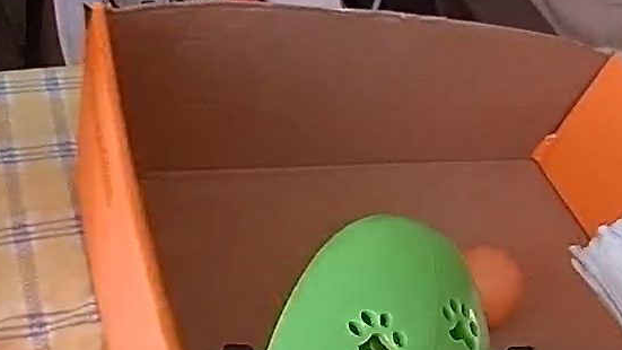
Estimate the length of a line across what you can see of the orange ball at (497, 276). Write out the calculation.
Actual span ≈ 3.4 cm
Edge pixels: (486, 246), (511, 315)
Apparent span = √((511 − 486)² + (315 − 246)²) = 73 px
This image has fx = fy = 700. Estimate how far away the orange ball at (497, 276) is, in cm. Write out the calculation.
Distance from the camera = focal length × actual span ÷ apparent span = 700 × 3.4 ÷ 73 = 32.6 cm
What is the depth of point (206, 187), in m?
0.328
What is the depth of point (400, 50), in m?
0.339
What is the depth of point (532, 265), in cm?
37.7
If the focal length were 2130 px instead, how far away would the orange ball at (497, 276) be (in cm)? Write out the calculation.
Distance from the camera = focal length × actual span ÷ apparent span = 2130 × 3.4 ÷ 73 = 99.2 cm
